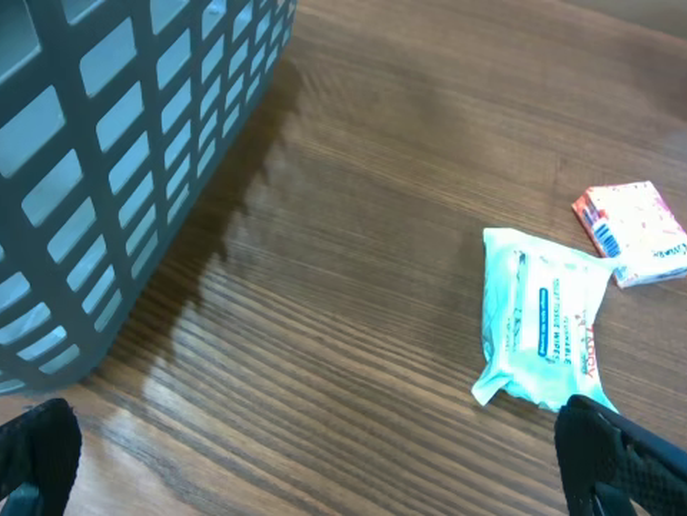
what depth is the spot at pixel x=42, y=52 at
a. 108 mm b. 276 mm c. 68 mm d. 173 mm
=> a
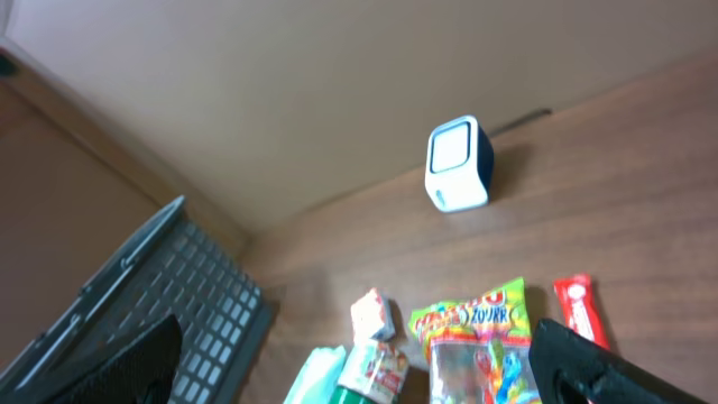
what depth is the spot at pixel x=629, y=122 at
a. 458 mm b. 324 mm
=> a
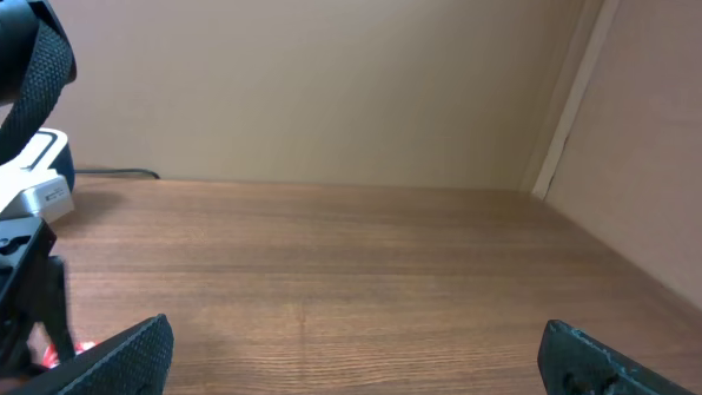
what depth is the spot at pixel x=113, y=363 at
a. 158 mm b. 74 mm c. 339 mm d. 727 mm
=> b
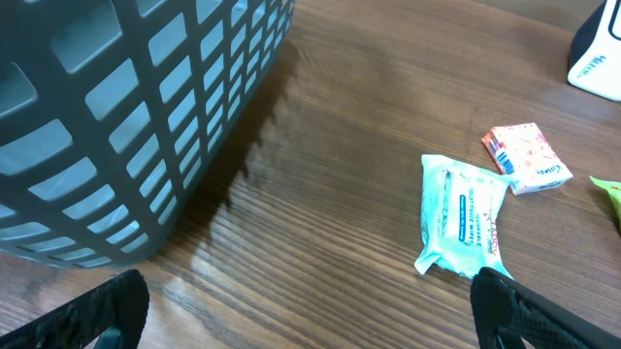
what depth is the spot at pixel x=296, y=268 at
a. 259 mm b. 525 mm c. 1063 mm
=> a
